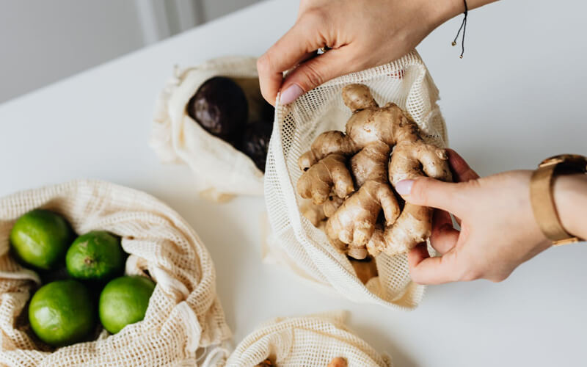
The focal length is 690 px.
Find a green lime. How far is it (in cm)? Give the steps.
Pixel: (62, 313)
Endpoints: (37, 335), (86, 291)
Span in pixels = √((86 - 37)² + (335 - 291)²) = 66 px
Physical span ≈ 5.7 cm
Depth = focal length · physical span / span in pixels = 690 · 5.7 / 66 = 59.6 cm
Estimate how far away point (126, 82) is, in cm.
76.3
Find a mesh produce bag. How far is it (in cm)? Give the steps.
Pixel: (287, 174)
Endpoints: (322, 284), (364, 70)
Span in pixels = √((364 - 322)² + (284 - 70)²) = 218 px
Physical span ≈ 18.1 cm
Depth = focal length · physical span / span in pixels = 690 · 18.1 / 218 = 57.3 cm
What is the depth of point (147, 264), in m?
0.62
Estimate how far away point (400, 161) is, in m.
0.52
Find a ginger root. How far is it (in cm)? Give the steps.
Pixel: (370, 177)
Endpoints: (367, 87), (373, 255)
Span in pixels = √((373 - 367)² + (255 - 87)²) = 168 px
Physical span ≈ 12.9 cm
Depth = focal length · physical span / span in pixels = 690 · 12.9 / 168 = 53.0 cm
